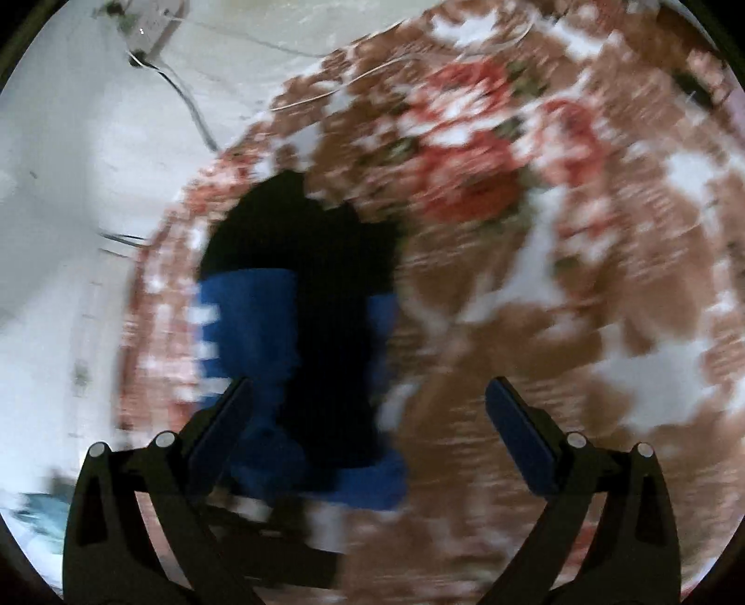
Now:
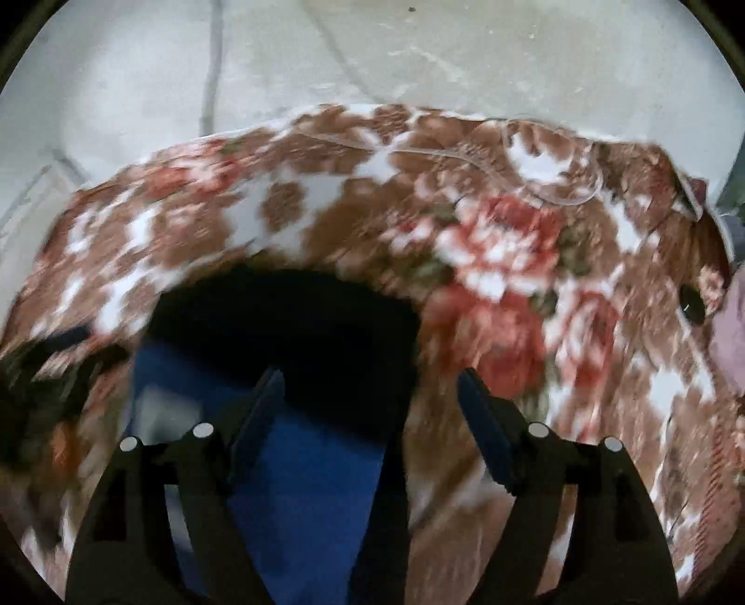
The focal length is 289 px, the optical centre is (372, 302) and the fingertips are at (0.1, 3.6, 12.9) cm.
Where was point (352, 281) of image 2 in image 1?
[345, 184]
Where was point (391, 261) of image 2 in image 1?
[368, 157]
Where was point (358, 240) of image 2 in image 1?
[342, 156]
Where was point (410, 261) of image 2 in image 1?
[382, 150]
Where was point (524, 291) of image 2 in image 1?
[487, 126]
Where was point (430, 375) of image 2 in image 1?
[414, 220]
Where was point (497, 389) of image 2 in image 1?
[480, 208]
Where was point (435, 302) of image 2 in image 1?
[409, 168]
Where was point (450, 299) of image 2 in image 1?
[420, 161]
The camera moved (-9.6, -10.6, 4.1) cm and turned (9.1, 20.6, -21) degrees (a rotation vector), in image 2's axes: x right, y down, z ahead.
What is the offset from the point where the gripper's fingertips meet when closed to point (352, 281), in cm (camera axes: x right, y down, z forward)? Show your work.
Same point in image 1: (345, 184)
Lens distortion: small
With the camera's turn undone = (345, 184) rotated by (-9.1, -20.6, 21) degrees = (278, 207)
Parallax in x = 278 − 352 = -74 px
Pixels from centre = 278 − 372 = -94 px
Depth = (focal length × move right − pixels from centre × move ahead) ÷ parallax = (289 × (-9.6) − (-94) × 4.1) ÷ (-74) = (-2774.4 − (-385.4)) ÷ (-74) = -2389 ÷ (-74) = 32.3 cm
Right of the camera = (x − centre x) × depth ÷ focal length = (352 − 372) × 32.3 ÷ 289 = -2.2 cm
Down from the camera = (y − centre y) × depth ÷ focal length = (281 − 302) × 32.3 ÷ 289 = -2.3 cm
From the fingertips = (right, down, depth) − fingertips = (-2.2, -2.3, 32.3) − (0.1, 3.6, 12.9) = (-2.3, -5.9, 19.4) cm
Would closing now pinch that exact spot? no
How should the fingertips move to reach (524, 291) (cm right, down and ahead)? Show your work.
Same point in image 1: (487, 126)
Lens distortion: too large to triangulate
Depth ≈ 30.7 cm
Right of the camera ≈ 18.0 cm
Down from the camera ≈ -1.4 cm
From the fingertips = (right, down, depth) − fingertips = (18.0, -1.4, 30.7) − (0.1, 3.6, 12.9) = (17.9, -5.0, 17.8) cm
Would closing now pinch that exact spot? no
